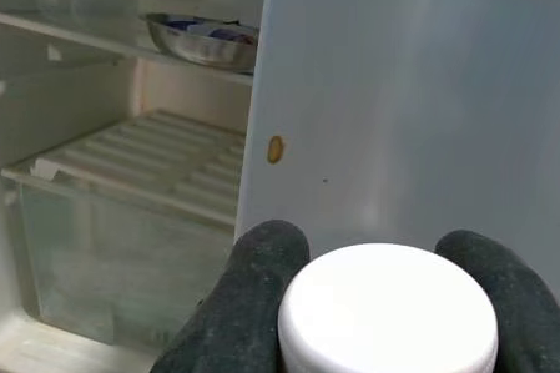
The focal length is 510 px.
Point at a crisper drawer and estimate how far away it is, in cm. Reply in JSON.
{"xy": [126, 210], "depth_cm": 57.7}
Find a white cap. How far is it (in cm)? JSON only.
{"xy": [387, 328], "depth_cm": 6.2}
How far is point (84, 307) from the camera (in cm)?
66.9
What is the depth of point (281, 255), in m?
0.08
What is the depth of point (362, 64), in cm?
24.6
